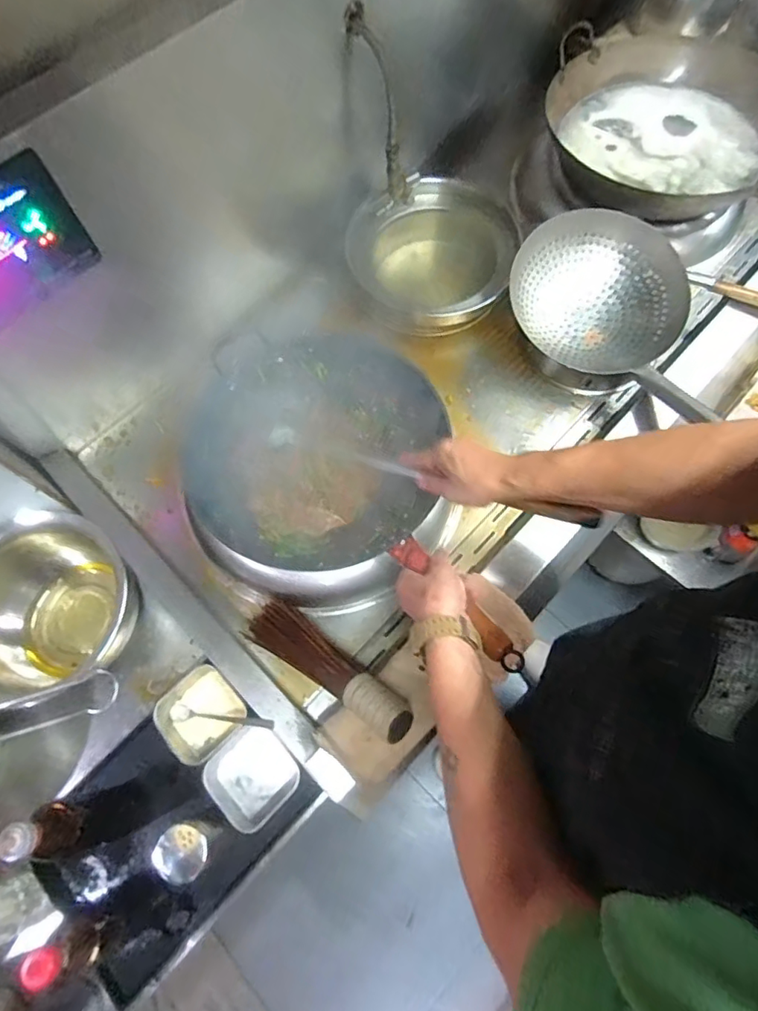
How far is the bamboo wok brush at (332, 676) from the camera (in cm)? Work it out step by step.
Edges: (258, 613), (411, 727)
Physical size across the line of sight ≈ 26.0 cm
Size in pixels = sqrt((411 - 258)^2 + (727 - 613)^2) = 191 px
Focal length ≈ 540 px
Distance from the camera = focal length * physical size / size in pixels = 540 * 26.0 / 191 = 73.5 cm
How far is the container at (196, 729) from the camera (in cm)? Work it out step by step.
Edges: (167, 747), (232, 687)
Physical size across the line of sight ≈ 12.9 cm
Size in pixels = sqrt((232 - 167)^2 + (747 - 687)^2) = 88 px
Distance from the camera = focal length * physical size / size in pixels = 540 * 12.9 / 88 = 79.2 cm
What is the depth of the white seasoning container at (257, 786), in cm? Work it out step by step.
Edges: (216, 805), (286, 749)
Physical size across the line of sight ≈ 12.8 cm
Size in pixels = sqrt((286 - 216)^2 + (805 - 749)^2) = 90 px
Distance from the camera = focal length * physical size / size in pixels = 540 * 12.8 / 90 = 76.8 cm
